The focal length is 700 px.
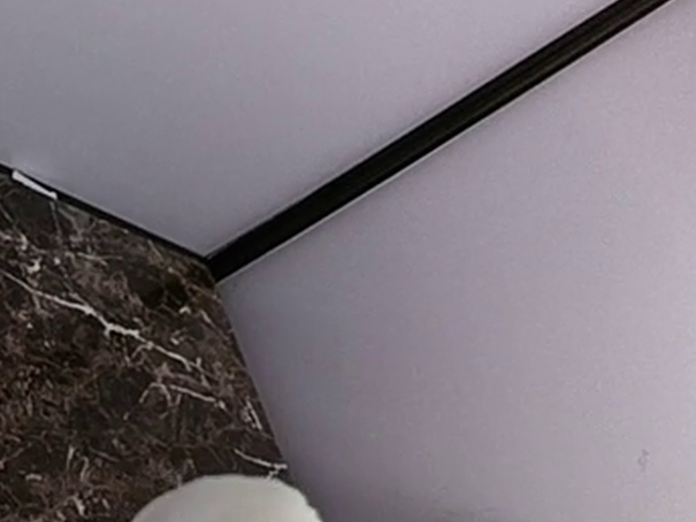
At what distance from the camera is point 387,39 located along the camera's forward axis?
763mm

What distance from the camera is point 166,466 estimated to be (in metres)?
0.60

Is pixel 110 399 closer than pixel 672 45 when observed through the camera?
Yes

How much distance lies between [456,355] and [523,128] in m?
0.32

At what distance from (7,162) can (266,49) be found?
0.956 feet

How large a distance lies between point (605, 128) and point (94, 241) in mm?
657

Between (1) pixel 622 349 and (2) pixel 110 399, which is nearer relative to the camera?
(2) pixel 110 399

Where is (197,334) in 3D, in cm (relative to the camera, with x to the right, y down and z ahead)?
(-17.8, 8.8, 80.7)

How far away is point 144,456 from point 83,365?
0.322 ft

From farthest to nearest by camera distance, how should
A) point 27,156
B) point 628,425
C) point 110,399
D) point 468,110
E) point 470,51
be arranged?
1. point 468,110
2. point 470,51
3. point 628,425
4. point 27,156
5. point 110,399

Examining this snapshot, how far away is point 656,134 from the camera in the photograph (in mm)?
848

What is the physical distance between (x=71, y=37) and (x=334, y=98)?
0.34 m

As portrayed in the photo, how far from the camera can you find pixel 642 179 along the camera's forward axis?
0.84m

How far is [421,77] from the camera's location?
855mm

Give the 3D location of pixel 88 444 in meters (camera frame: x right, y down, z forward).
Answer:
(-0.205, 0.150, 0.518)

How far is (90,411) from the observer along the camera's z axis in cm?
54.1

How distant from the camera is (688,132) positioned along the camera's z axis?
0.83m

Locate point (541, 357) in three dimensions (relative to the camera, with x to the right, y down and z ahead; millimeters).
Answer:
(241, 117, 835)

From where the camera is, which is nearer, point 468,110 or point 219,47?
point 219,47

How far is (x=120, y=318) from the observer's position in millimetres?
662

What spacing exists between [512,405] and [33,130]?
63.1cm

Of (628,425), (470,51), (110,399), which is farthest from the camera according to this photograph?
(470,51)

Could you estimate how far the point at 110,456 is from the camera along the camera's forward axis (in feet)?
1.76
